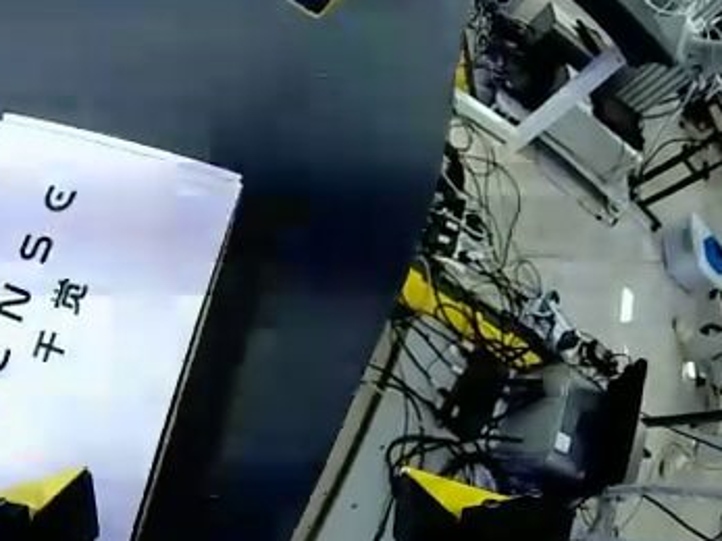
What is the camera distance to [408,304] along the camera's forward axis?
108.7 centimetres

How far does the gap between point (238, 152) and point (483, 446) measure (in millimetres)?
972

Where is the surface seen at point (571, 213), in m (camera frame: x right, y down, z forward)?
(0.853, -0.240, 1.616)

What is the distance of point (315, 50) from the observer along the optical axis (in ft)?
1.009

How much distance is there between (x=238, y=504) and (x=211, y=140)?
0.688ft

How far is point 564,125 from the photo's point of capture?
1.459m

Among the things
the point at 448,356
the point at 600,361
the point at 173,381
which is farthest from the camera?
the point at 600,361

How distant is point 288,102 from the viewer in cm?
28.0

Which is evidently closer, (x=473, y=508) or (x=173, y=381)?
(x=473, y=508)

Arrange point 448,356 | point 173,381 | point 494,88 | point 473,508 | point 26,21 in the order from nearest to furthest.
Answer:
point 473,508 < point 173,381 < point 26,21 < point 448,356 < point 494,88

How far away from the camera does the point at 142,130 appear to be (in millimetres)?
233

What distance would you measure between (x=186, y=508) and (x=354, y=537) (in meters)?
0.797

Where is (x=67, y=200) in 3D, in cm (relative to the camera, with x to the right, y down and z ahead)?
(-13.2, -3.6, 16.9)

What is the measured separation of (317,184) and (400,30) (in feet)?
0.659

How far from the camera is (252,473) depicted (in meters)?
0.203

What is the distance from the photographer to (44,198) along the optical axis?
0.165 metres

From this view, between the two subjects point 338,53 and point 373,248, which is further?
point 338,53

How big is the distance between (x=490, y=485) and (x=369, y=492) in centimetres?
33.1

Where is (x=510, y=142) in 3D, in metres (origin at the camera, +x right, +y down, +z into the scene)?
(0.578, -0.476, 1.541)

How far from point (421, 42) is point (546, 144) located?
4.996ft

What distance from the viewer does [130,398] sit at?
0.157 metres

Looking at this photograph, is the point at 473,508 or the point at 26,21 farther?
the point at 26,21

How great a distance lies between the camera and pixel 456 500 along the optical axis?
0.279ft
